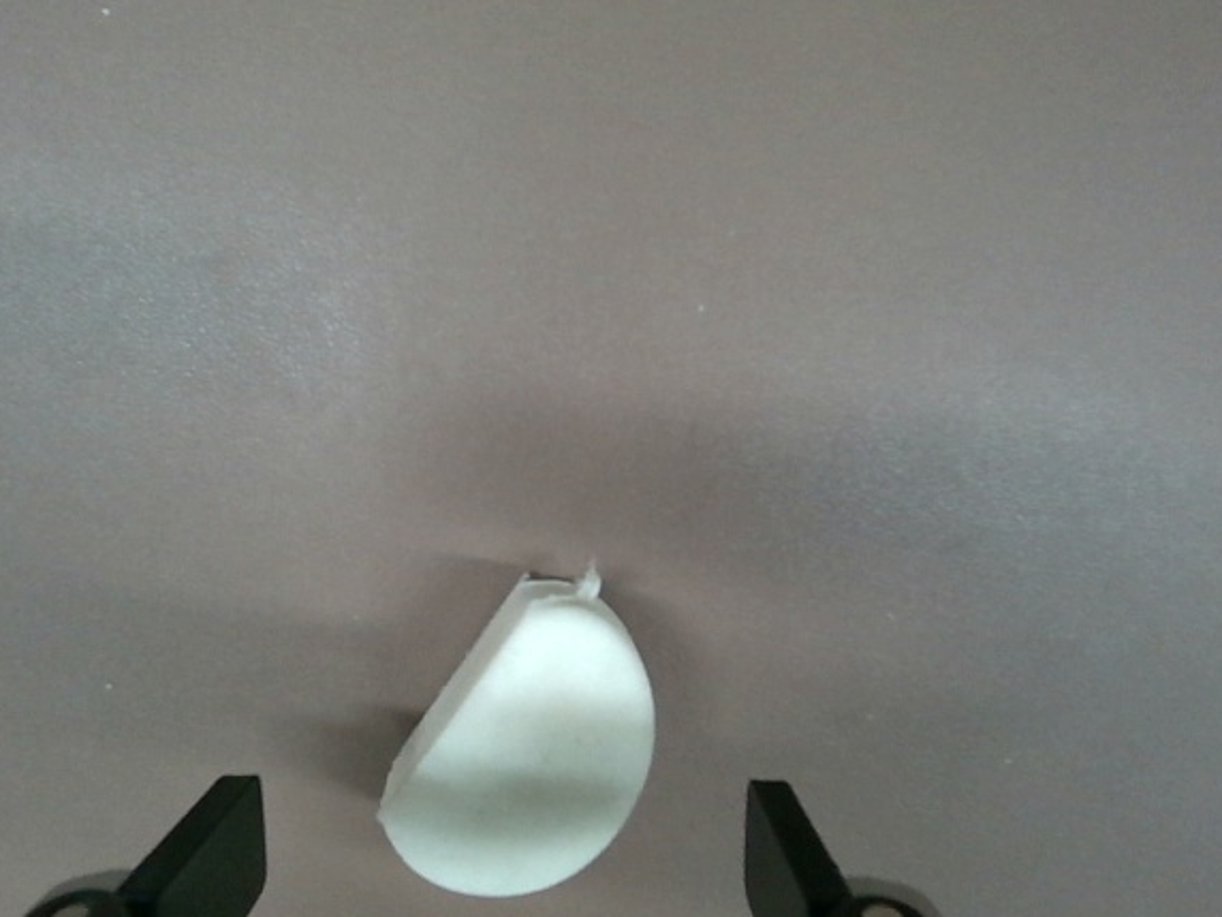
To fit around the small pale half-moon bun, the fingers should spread 4.4 cm.
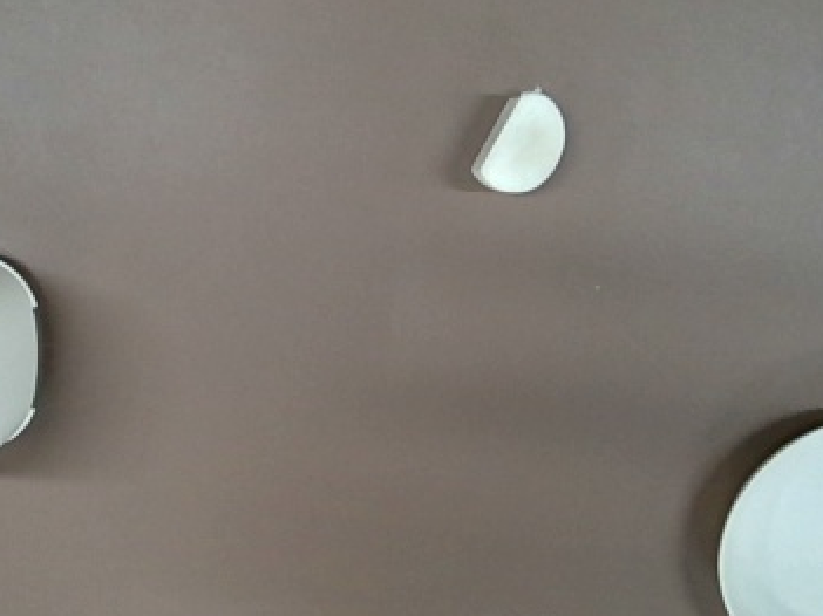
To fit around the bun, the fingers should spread 4.6 cm.
